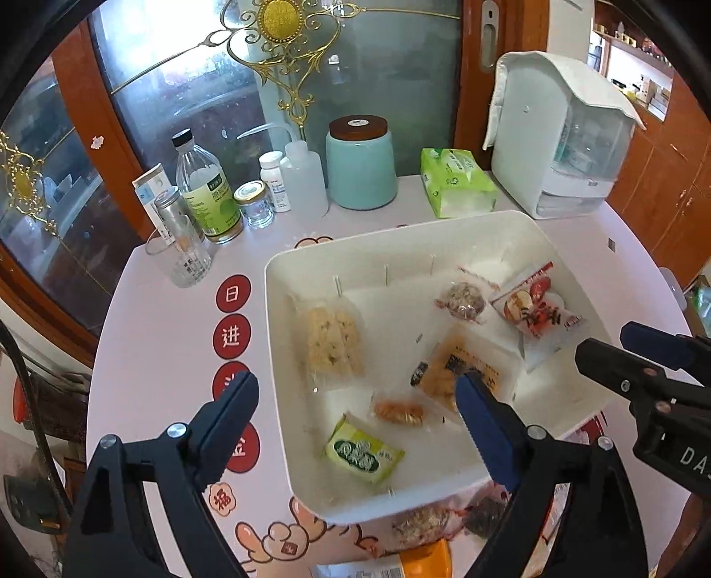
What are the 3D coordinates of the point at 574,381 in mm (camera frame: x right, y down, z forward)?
(260, 94, 233)

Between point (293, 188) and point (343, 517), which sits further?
point (293, 188)

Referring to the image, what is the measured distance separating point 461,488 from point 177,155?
1.919 feet

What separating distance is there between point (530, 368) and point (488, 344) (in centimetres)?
7.8

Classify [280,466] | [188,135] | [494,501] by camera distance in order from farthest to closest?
[188,135] > [280,466] > [494,501]

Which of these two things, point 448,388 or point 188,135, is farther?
point 188,135

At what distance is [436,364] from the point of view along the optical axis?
0.236 metres

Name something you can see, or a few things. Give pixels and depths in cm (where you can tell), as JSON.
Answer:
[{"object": "green tissue pack", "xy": [457, 182], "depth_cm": 35.6}, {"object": "white appliance", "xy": [559, 134], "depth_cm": 24.5}, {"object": "glass", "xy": [179, 262]}, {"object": "teal jar", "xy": [359, 164], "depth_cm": 35.7}, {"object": "white tray", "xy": [284, 337], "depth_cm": 24.6}]

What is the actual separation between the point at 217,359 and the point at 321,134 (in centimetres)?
40.0

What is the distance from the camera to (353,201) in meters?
0.411

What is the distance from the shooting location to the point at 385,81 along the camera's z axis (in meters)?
0.352

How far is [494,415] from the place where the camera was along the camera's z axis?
0.253 feet

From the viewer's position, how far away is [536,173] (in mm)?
327

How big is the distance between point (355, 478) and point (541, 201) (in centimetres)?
48.1

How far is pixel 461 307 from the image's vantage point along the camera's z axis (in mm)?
282

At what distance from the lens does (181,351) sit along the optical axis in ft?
1.024

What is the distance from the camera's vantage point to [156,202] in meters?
0.334

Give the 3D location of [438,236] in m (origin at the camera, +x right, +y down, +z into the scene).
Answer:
(0.096, -0.073, 0.293)
